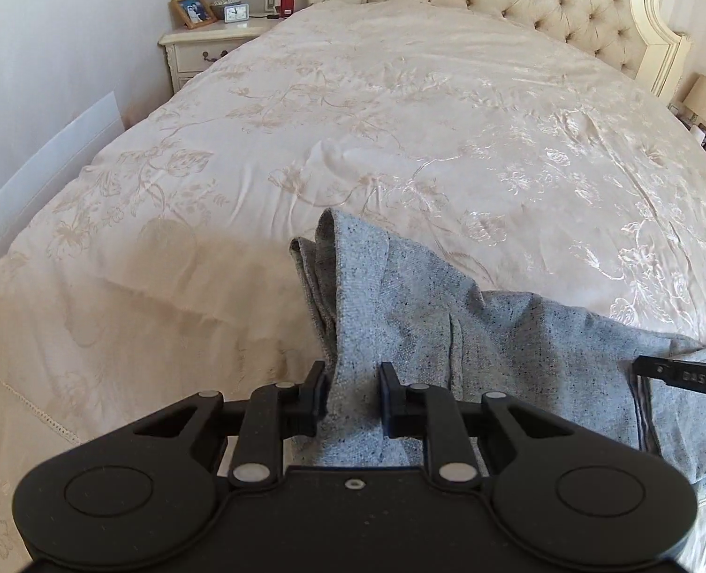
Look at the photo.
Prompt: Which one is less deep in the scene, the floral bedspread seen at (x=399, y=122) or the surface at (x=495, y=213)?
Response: surface at (x=495, y=213)

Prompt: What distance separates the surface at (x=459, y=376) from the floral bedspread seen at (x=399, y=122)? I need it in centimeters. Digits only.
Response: 39.4

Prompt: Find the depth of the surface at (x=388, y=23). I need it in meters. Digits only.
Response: 0.911

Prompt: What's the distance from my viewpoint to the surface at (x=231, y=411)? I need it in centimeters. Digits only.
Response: 9.0

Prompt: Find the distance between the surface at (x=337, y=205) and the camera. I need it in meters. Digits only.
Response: 0.330

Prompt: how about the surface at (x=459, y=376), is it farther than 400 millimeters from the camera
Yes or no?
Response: no

